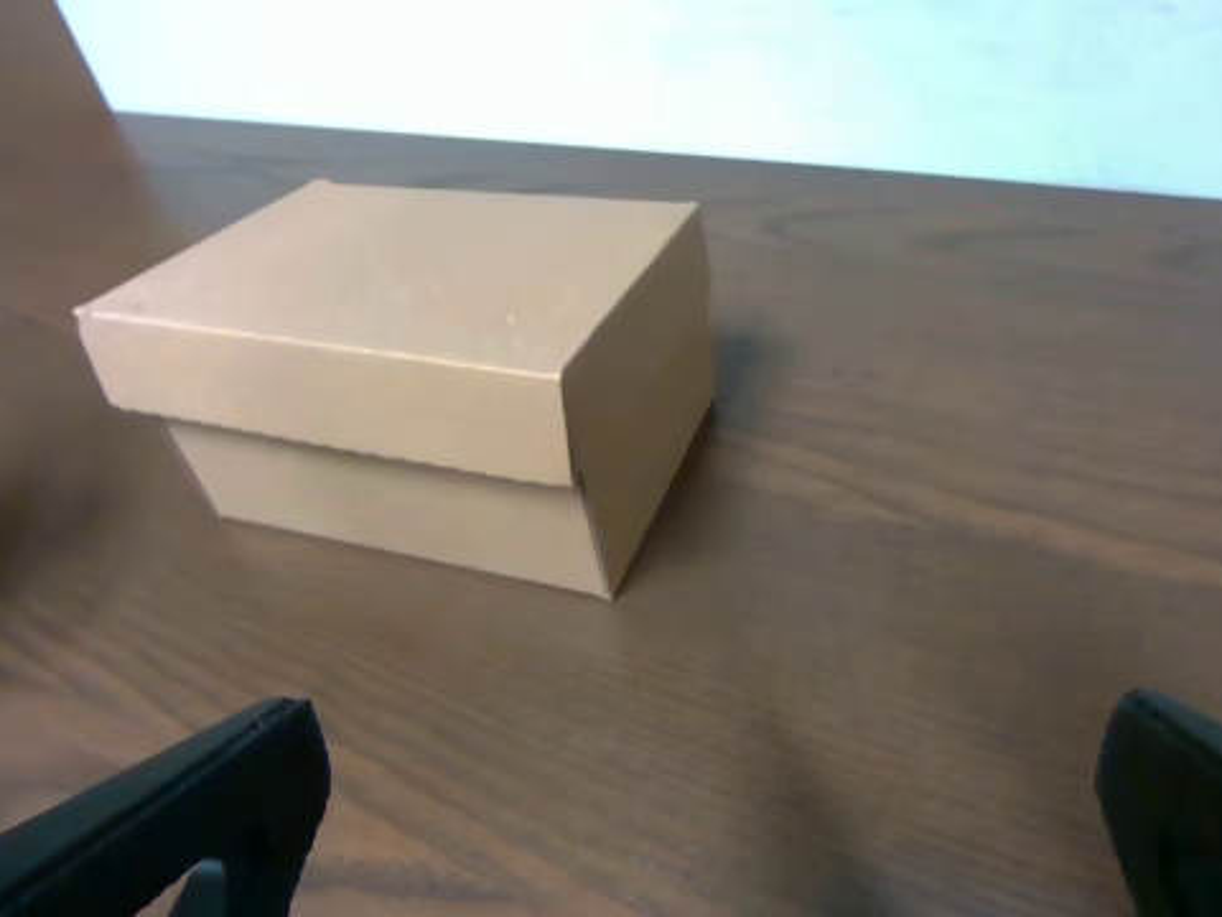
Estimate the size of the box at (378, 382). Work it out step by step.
True size ~ 23.8 cm
Endpoints: (94, 365), (709, 403)
Apparent size = sqrt((709 - 94)**2 + (403 - 365)**2) = 616 px
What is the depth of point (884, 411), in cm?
38.5
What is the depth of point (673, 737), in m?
0.266
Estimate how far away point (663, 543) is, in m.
0.332
